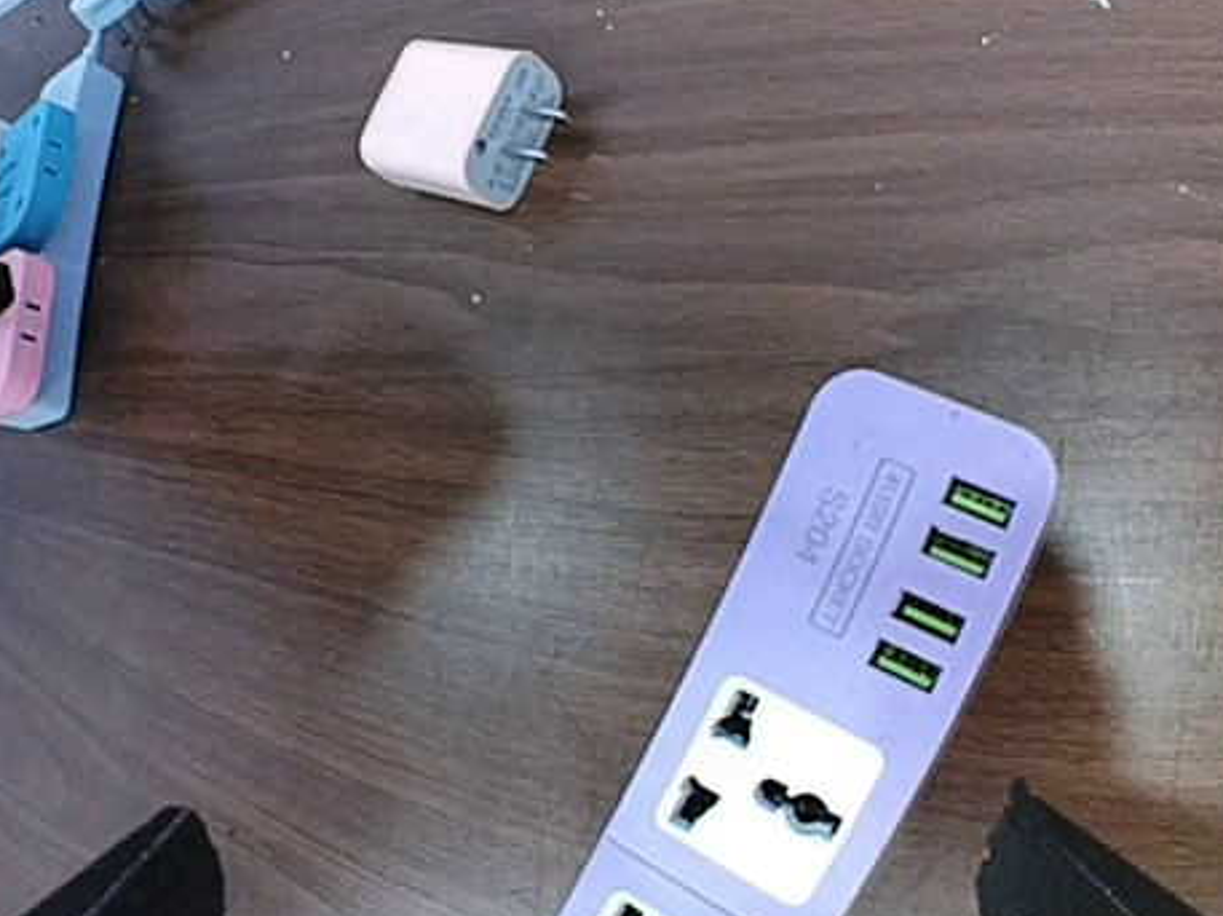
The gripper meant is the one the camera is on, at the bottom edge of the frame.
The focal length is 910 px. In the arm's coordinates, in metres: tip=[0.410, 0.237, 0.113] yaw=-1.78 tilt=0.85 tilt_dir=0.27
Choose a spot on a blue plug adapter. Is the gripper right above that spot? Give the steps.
Blue plug adapter: pixel (36, 159)
Going straight down, the gripper lands at: (783, 795)
Offset right in the picture ~ -0.275 m
Offset up in the picture ~ 0.212 m
Picture right, in the arm's axes = (cos(yaw), sin(yaw)) = (cos(-1.78), sin(-1.78)) = (-0.208, -0.978)
Picture up, in the arm's axes = (-sin(yaw), cos(yaw)) = (0.978, -0.208)
Move = offset right * picture right + offset up * picture up = -0.275 * (-0.208, -0.978) + 0.212 * (0.978, -0.208) = (0.265, 0.225) m
Goal = tip + move = (0.410, 0.237) + (0.265, 0.225) = (0.675, 0.462) m
Distance to move = sqrt(0.265**2 + 0.225**2) = 0.348 m
Lined up (within 0.02 m)? 0.348 >= 0.02, so no
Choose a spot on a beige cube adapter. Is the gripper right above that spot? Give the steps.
Beige cube adapter: pixel (464, 113)
Going straight down, the gripper lands at: (783, 795)
Offset right in the picture ~ -0.073 m
Offset up in the picture ~ 0.164 m
Picture right, in the arm's axes = (cos(yaw), sin(yaw)) = (cos(-1.78), sin(-1.78)) = (-0.208, -0.978)
Picture up, in the arm's axes = (-sin(yaw), cos(yaw)) = (0.978, -0.208)
Move = offset right * picture right + offset up * picture up = -0.073 * (-0.208, -0.978) + 0.164 * (0.978, -0.208) = (0.176, 0.037) m
Goal = tip + move = (0.410, 0.237) + (0.176, 0.037) = (0.586, 0.274) m
Distance to move = sqrt(0.176**2 + 0.037**2) = 0.180 m
Lined up (within 0.02 m)? 0.180 >= 0.02, so no
